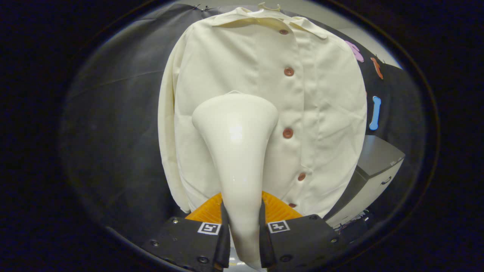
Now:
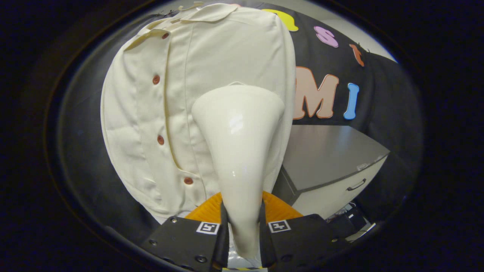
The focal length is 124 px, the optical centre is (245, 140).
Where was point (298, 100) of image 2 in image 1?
hidden
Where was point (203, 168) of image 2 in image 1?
[320, 163]
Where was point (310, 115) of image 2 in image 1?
hidden
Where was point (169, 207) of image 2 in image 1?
hidden
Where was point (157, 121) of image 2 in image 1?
[292, 113]
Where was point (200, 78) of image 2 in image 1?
[331, 85]
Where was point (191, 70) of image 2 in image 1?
[325, 75]
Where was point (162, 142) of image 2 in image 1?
[290, 136]
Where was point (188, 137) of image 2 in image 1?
[319, 133]
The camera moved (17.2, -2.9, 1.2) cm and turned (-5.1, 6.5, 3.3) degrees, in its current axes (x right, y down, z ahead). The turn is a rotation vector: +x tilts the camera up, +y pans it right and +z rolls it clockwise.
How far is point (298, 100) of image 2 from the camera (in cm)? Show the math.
Same point in image 1: hidden, so can't triangulate
Estimated depth ≈ 54.6 cm
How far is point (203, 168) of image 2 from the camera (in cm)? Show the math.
Same point in image 1: (320, 163)
Lens distortion: too large to triangulate
Estimated depth ≈ 18.2 cm
